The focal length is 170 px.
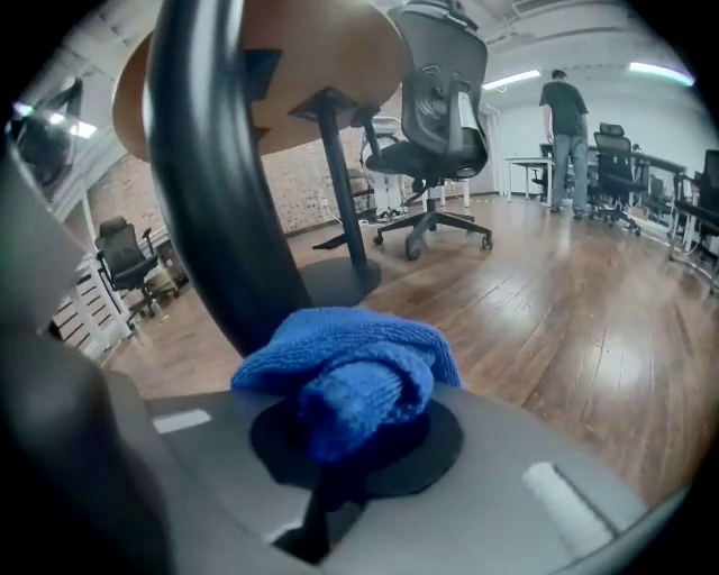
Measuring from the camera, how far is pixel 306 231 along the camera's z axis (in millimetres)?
2513

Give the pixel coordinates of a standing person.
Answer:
(567, 124)

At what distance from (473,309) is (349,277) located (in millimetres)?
469

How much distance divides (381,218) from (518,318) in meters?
1.802

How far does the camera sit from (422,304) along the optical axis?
46.7 centimetres

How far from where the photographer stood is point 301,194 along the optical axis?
2.291m

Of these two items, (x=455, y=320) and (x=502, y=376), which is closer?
(x=502, y=376)

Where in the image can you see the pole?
(214, 191)

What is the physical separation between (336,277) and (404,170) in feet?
2.028

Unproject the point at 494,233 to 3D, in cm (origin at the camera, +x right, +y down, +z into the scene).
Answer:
(83.6, -32.6, 89.6)

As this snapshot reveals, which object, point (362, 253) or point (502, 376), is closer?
point (502, 376)

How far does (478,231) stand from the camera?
2.286 feet

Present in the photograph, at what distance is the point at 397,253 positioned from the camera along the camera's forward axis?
2.809 feet

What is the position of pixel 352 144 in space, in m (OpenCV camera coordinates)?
(-0.173, -2.240, 2.260)

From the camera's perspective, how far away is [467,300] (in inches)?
17.13

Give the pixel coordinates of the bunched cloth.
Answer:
(349, 376)

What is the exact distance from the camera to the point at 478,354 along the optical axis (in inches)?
11.31

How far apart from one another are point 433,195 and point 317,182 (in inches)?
83.57

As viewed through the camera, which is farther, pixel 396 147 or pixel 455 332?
pixel 396 147

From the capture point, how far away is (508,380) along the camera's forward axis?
0.222 meters
